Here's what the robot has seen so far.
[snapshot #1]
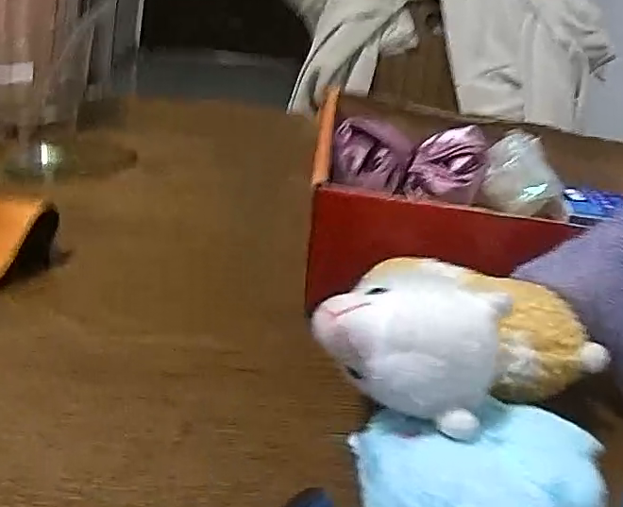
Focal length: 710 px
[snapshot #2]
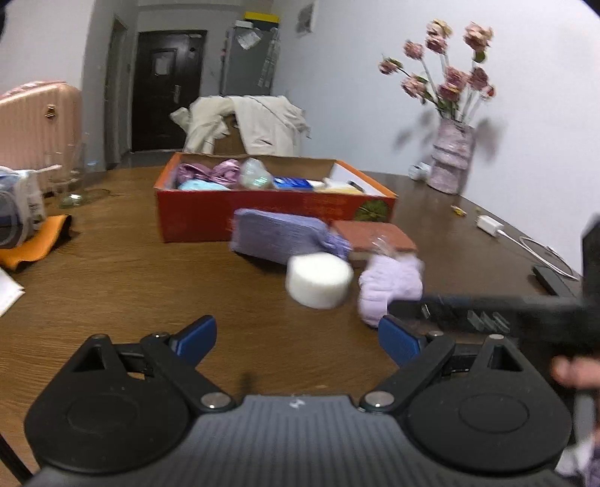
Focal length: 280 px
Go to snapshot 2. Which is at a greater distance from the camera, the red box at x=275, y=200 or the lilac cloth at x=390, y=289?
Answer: The red box.
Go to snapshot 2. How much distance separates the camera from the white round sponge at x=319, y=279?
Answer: 10.0 inches.
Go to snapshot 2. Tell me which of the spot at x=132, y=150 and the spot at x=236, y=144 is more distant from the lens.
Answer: The spot at x=132, y=150.
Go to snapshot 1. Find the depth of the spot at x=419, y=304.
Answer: 8.6 inches.
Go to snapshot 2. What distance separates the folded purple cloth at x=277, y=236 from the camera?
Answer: 10.7 inches.
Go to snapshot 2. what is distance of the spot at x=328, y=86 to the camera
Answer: 63.9 inches.
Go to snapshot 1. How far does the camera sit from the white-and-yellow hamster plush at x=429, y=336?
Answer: 8.4 inches.
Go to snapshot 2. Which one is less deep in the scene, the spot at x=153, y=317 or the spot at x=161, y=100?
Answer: The spot at x=153, y=317.
